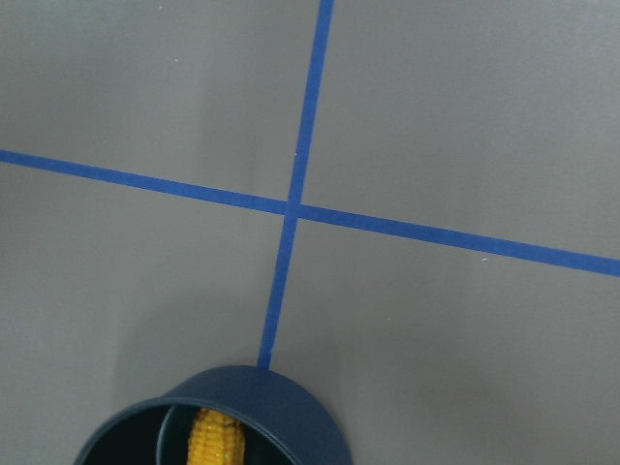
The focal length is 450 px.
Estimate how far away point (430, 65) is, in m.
0.29
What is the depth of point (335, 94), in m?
0.31
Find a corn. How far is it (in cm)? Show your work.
Position in the image: (216, 443)
Edge pixels: (190, 436), (243, 436)
Size in the image = 243 - 190 = 53 px
Physical size ≈ 3.6 cm
Distance = focal length · physical size / size in the image = 450 · 3.6 / 53 = 30.6 cm
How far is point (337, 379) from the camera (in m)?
0.31
